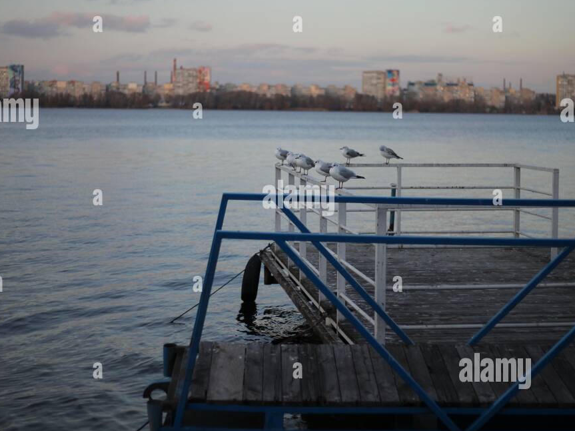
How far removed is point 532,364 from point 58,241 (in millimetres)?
25003

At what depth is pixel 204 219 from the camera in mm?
37206

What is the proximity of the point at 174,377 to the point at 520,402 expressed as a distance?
270cm

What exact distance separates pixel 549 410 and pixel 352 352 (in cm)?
168

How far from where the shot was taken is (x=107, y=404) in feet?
42.3

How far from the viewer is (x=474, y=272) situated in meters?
12.4

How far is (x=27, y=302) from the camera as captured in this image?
65.5 ft

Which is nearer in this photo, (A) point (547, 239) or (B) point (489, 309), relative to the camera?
(A) point (547, 239)

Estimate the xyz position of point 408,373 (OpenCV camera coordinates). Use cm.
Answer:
(94, 122, 671)

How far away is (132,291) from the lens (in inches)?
857

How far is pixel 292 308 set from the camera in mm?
20390

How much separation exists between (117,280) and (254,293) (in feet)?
17.0

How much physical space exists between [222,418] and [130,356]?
368 inches

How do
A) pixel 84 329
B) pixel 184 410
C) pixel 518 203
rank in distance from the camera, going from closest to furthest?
1. pixel 184 410
2. pixel 518 203
3. pixel 84 329

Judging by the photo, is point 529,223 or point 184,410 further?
point 529,223

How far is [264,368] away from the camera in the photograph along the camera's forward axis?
701cm

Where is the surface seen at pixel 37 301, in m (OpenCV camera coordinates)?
(-5.75, 1.98, 20.09)

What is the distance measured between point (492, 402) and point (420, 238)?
136 centimetres

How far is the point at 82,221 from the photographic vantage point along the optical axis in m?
35.9

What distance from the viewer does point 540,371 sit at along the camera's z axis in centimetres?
684

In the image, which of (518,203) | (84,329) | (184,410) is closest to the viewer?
(184,410)

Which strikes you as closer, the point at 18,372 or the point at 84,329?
the point at 18,372

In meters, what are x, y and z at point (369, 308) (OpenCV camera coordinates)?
(0.96, 1.09, 10.18)
